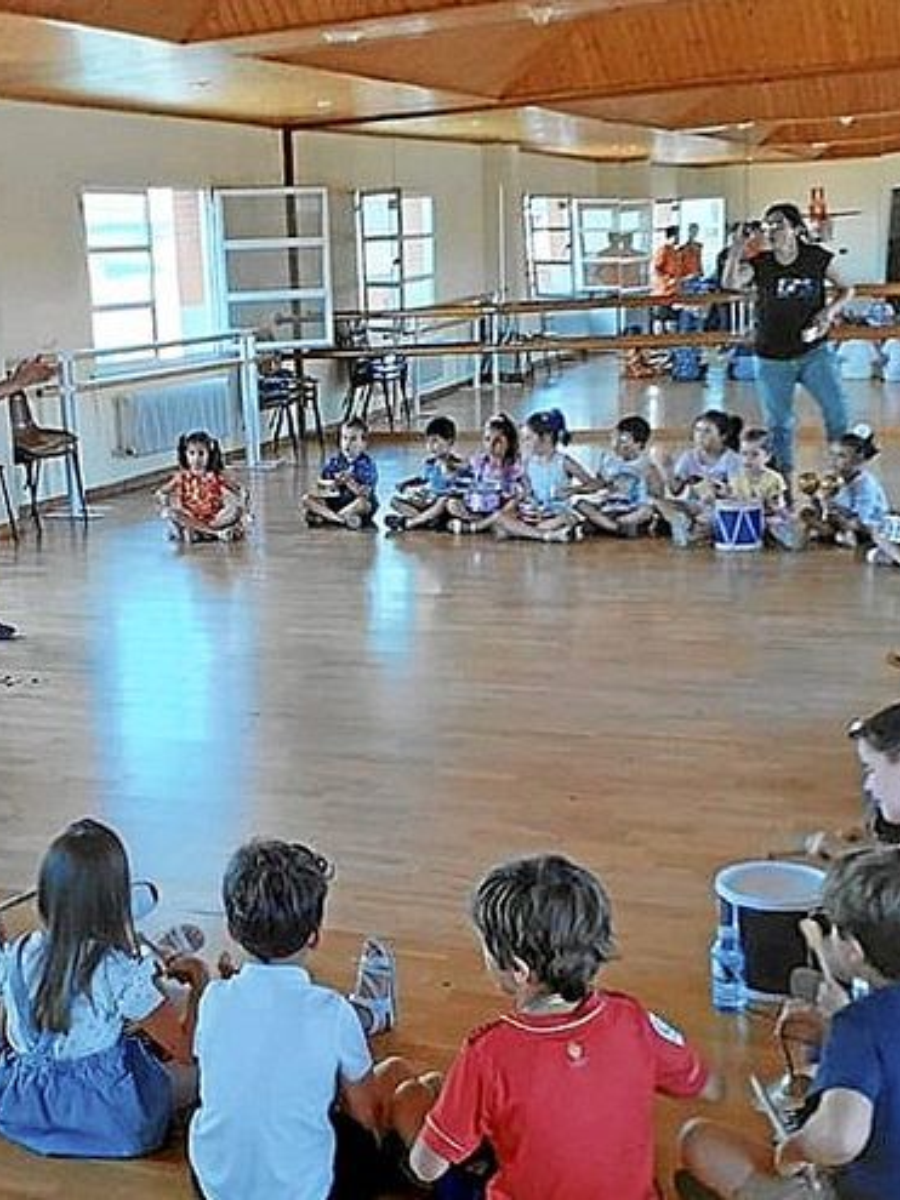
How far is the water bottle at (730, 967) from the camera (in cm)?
301.0
